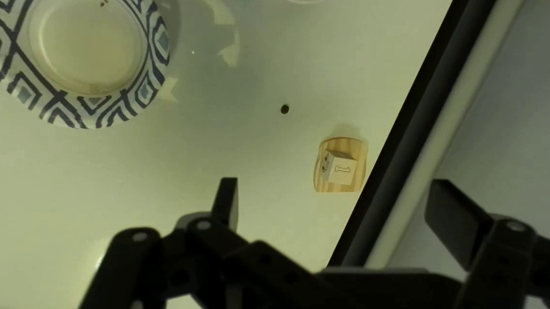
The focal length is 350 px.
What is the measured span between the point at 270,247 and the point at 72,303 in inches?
17.23

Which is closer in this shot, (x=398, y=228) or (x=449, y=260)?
(x=449, y=260)

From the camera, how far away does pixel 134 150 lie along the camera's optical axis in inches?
15.05

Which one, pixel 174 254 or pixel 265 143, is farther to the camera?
pixel 265 143

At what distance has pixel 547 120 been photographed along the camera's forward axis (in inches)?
14.26

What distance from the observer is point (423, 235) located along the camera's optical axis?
18.16 inches

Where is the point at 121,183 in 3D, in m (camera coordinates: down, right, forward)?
(0.032, -0.172, 0.390)

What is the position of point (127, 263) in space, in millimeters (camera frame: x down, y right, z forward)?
(30, -40, 94)

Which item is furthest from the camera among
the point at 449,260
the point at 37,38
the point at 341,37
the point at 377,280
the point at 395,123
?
the point at 395,123

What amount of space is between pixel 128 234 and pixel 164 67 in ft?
0.84

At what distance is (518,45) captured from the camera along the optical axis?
1.372ft

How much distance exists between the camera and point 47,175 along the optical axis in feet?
1.21

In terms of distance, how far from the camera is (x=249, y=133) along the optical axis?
406mm

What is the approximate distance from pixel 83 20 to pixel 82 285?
0.30 metres

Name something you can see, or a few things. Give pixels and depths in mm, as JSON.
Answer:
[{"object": "block", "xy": [342, 169], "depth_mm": 404}]

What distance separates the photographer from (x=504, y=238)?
110mm

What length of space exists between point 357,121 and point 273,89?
11.2 cm

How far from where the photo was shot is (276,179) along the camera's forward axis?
1.420ft
